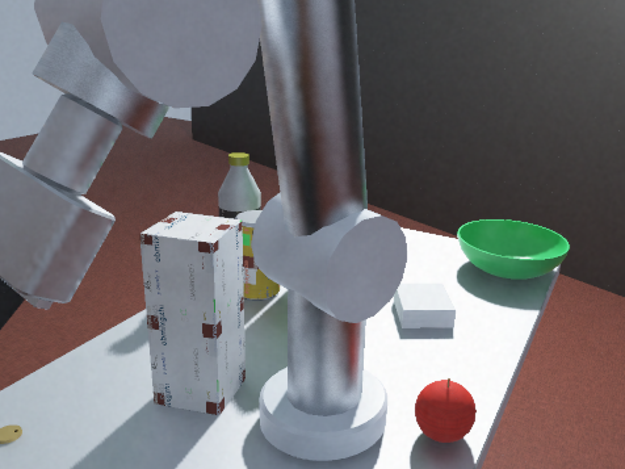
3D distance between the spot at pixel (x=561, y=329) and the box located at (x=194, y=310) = 2.282 metres.
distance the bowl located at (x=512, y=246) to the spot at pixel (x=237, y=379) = 0.617 metres.
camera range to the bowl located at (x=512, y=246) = 1.108 metres.
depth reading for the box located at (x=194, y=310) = 0.641 metres.
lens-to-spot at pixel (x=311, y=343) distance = 0.595 metres.
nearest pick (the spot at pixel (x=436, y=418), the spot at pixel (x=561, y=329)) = The spot at pixel (x=436, y=418).
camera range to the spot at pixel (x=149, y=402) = 0.703 metres.
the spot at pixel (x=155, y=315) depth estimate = 0.657 metres.
